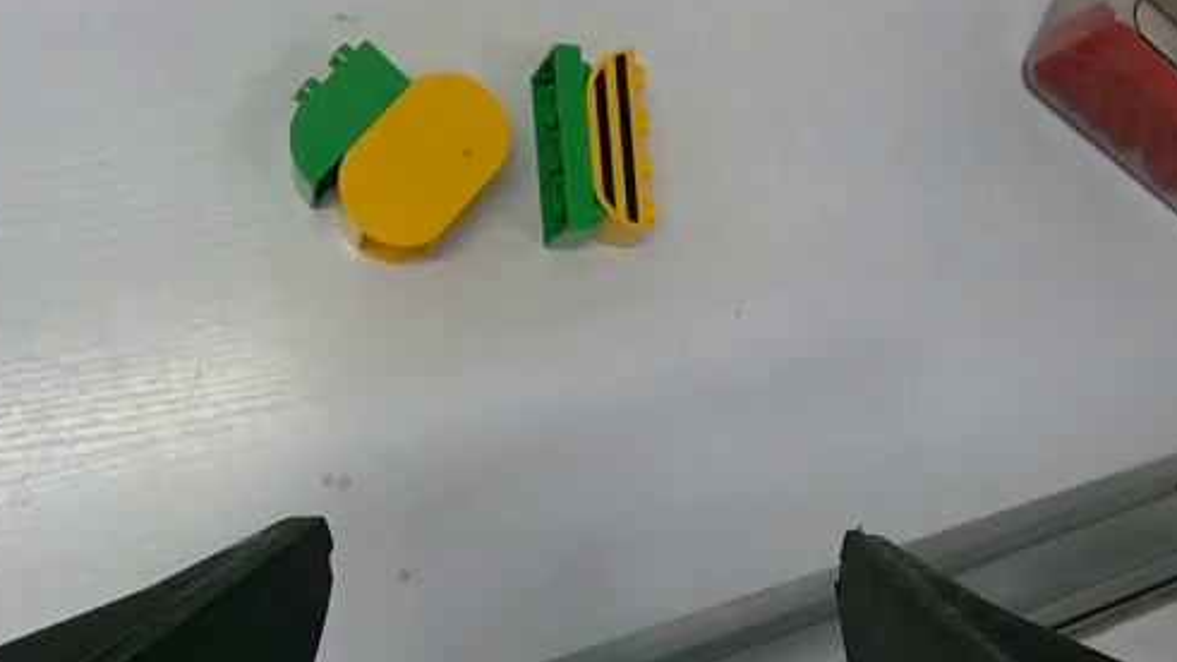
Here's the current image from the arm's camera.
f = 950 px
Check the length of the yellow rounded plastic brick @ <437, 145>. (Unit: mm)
approximately 65 mm
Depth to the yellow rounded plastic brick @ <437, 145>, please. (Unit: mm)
approximately 303 mm
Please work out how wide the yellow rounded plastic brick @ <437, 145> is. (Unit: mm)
approximately 38 mm
